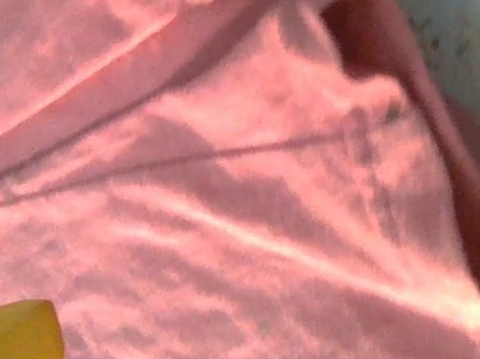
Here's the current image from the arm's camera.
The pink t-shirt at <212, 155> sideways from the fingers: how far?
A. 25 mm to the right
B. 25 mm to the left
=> B. 25 mm to the left
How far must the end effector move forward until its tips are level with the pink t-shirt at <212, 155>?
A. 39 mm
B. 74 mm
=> B. 74 mm
